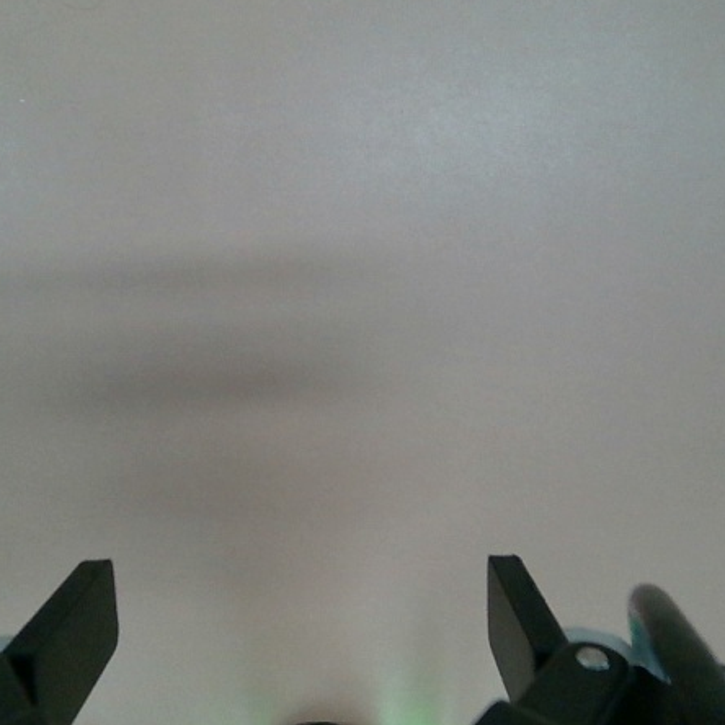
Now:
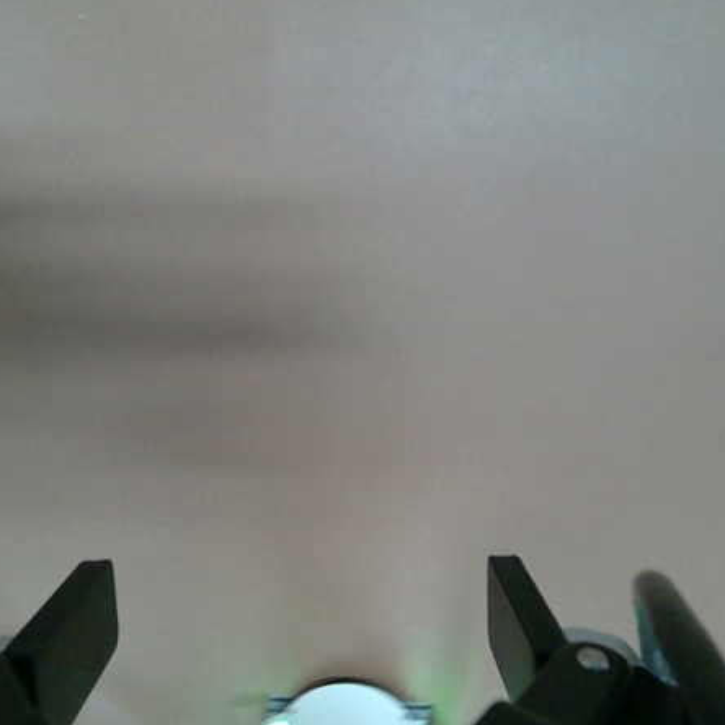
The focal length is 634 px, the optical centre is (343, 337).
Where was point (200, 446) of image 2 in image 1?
[160, 493]
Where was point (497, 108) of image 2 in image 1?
[409, 152]
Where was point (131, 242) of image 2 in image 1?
[81, 301]
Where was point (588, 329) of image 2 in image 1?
[522, 352]
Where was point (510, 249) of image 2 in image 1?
[437, 282]
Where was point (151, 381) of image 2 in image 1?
[109, 432]
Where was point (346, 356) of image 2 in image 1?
[293, 396]
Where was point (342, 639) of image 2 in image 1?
[316, 679]
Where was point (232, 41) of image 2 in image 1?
[160, 111]
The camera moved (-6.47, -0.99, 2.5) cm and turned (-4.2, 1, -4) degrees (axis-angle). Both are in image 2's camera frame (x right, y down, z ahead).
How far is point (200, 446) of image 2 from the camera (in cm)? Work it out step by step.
Same point in image 1: (160, 493)
Lens distortion: small
Without the rotation = (160, 493) rotated by (4.2, -1, 4) degrees = (142, 432)
Shift in x = 142 - 200 = -58 px
Pixels from centre = 142 - 343 = -201 px
Depth = (focal length * move right - pixels from centre * move ahead) / shift = (634 * (-6.47) - (-201) * 2.5) / (-58) = (-4101.98 - (-502.5)) / (-58) = -3599.48 / (-58) = 62.1 cm
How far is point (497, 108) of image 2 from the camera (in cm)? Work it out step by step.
Same point in image 1: (409, 152)
Lens distortion: small
Without the rotation = (409, 152) rotated by (4.2, -1, 4) degrees = (414, 106)
Shift in x = 414 - 497 = -83 px
Pixels from centre = 414 - 343 = 71 px
Depth = (focal length * move right - pixels from centre * move ahead) / shift = (634 * (-6.47) - 71 * 2.5) / (-83) = (-4101.98 - 177.5) / (-83) = -4279.48 / (-83) = 51.6 cm
